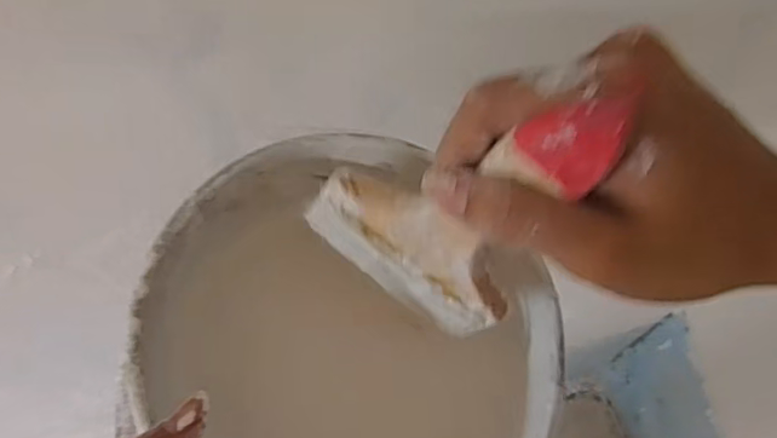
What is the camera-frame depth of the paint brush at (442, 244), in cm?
25.1
